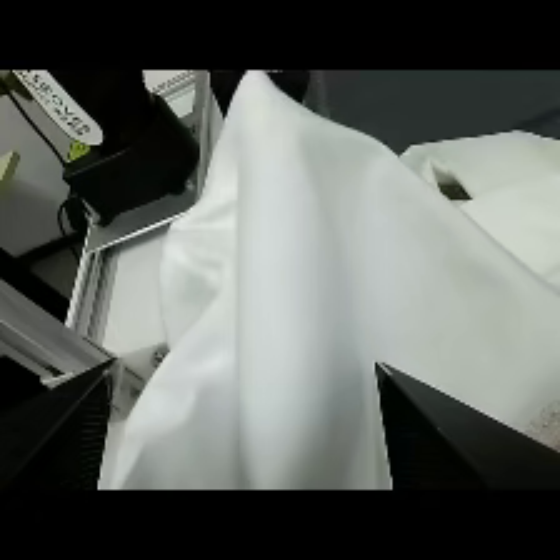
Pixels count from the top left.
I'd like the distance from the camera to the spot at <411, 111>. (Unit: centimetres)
53.7

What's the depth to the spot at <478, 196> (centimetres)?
44.1

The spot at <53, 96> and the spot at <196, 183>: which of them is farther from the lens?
spot at <196, 183>

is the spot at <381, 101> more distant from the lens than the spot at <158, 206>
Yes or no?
No.

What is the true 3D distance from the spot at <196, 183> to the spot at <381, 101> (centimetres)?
22.0

